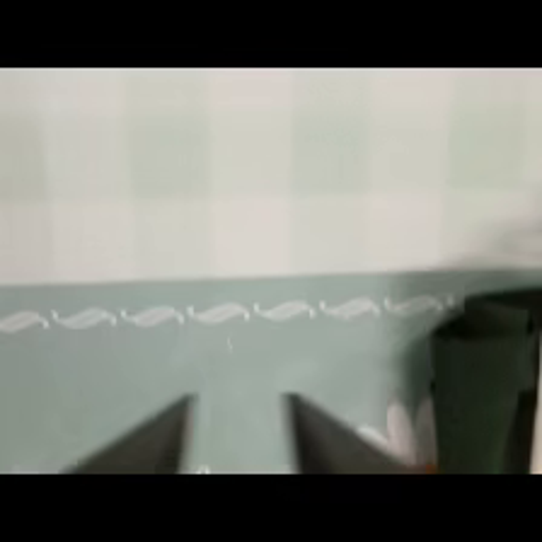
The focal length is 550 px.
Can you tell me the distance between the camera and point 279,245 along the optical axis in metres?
0.308

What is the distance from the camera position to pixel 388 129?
0.969 feet

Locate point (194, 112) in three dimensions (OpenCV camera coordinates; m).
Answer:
(-0.021, -0.097, 0.285)

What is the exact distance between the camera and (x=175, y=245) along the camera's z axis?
0.303 m

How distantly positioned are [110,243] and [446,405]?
204mm

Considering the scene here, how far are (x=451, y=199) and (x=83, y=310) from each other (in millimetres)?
214

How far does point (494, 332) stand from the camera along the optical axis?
0.300 metres

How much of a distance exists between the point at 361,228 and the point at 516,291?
0.332 ft

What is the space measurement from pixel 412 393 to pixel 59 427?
21.1 cm

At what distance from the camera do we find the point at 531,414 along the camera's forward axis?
0.950 ft

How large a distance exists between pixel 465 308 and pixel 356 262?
0.238 feet

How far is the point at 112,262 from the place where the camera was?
302 mm

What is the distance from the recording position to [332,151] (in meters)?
0.296

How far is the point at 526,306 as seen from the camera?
12.25 inches

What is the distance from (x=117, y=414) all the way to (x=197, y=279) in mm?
93

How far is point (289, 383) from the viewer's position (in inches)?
12.95

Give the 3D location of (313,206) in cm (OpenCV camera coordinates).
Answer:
(4.3, -5.2, 30.4)

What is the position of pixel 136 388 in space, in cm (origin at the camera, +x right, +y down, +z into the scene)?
(-5.7, 5.1, 32.1)
